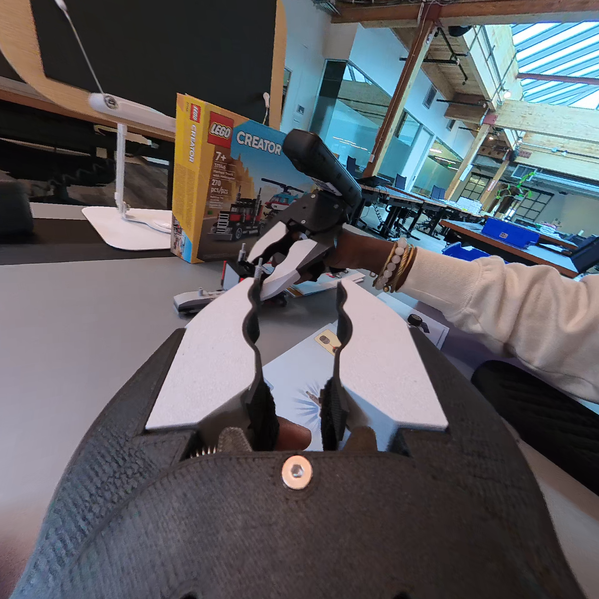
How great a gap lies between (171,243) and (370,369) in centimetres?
36.8

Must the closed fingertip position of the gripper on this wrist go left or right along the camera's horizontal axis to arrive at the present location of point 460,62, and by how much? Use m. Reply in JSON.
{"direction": "right", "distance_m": 2.967}

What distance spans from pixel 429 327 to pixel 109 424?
0.427 metres

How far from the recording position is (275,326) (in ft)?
0.961

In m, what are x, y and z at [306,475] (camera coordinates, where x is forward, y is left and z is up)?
(0.051, -0.001, -0.036)

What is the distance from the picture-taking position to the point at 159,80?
309 millimetres

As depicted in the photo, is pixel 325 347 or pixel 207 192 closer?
pixel 325 347

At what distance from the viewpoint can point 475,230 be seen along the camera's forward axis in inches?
66.75

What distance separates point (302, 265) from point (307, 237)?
0.139ft

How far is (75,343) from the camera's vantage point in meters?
0.198

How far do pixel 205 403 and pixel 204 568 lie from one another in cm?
3.3

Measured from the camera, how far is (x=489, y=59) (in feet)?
14.722

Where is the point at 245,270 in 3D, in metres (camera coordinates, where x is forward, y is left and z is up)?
(0.273, 0.059, 0.032)

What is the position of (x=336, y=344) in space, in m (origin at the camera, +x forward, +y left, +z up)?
(0.292, -0.043, -0.053)

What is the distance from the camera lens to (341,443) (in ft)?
0.600

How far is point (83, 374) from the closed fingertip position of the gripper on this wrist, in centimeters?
17.0

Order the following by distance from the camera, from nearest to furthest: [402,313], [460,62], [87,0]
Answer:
[87,0]
[402,313]
[460,62]

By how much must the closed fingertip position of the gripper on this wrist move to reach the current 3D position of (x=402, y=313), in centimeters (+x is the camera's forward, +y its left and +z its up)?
(27.9, -17.4, -3.2)

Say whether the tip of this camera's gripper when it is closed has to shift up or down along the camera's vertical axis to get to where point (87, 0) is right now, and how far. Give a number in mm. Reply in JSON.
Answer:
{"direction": "up", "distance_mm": 287}

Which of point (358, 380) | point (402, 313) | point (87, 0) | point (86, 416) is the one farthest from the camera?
point (402, 313)

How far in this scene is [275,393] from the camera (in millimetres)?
213

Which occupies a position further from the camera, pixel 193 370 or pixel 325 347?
pixel 325 347

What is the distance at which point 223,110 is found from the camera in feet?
0.913

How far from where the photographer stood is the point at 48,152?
1224mm

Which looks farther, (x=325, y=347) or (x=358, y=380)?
(x=325, y=347)

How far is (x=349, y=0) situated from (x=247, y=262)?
233.92 inches

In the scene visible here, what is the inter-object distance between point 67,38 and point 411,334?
1.357 ft
